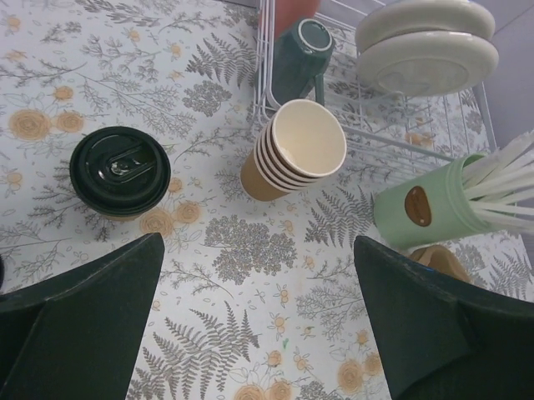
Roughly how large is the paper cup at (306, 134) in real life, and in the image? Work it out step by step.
Actual size ≈ 8.7 cm
Edges: (288, 101), (328, 175)
Size in the image = sqrt((328 - 288)^2 + (175 - 101)^2) = 84 px
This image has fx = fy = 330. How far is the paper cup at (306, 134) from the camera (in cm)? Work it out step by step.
Depth = focal length * actual size / size in the image = 330 * 8.7 / 84 = 34.2 cm
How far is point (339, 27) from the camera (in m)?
0.616
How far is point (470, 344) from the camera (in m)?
0.068
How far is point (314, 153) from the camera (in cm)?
33.8
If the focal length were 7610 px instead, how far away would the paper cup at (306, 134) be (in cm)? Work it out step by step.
Depth = focal length * actual size / size in the image = 7610 * 8.7 / 84 = 788.2 cm
